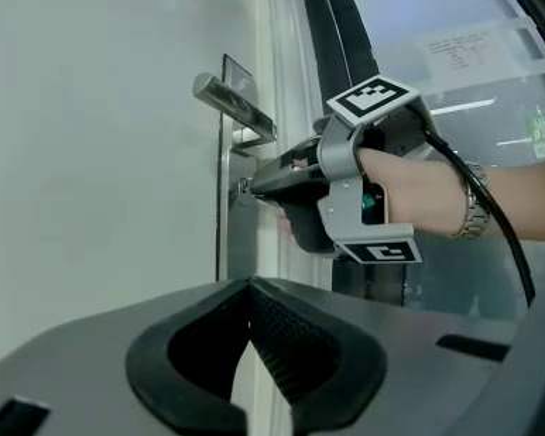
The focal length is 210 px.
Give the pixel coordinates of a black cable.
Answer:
[504,232]

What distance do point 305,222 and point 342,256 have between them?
46 mm

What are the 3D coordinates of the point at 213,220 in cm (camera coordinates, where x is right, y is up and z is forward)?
(-6.7, -0.4, 24.1)

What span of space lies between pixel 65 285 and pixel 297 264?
294mm

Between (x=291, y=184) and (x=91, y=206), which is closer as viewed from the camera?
(x=91, y=206)

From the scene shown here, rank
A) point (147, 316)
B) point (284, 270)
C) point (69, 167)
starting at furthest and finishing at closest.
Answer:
point (284, 270) > point (69, 167) > point (147, 316)

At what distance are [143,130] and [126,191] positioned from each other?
5.9cm

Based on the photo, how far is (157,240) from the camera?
7.10 inches

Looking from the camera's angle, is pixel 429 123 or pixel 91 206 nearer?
pixel 91 206

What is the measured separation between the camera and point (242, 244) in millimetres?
271

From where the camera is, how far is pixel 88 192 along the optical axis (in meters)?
0.125

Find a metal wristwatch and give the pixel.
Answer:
(475,206)

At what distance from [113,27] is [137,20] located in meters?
0.033

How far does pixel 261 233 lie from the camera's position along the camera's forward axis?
30.7 cm

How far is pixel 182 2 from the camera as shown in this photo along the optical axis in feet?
0.570

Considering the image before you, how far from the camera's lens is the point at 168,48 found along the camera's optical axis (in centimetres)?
17.0

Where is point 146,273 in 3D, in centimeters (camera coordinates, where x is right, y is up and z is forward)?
(-10.9, -5.2, 17.1)

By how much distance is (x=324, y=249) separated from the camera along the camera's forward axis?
0.670 ft

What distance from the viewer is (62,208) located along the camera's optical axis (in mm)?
110
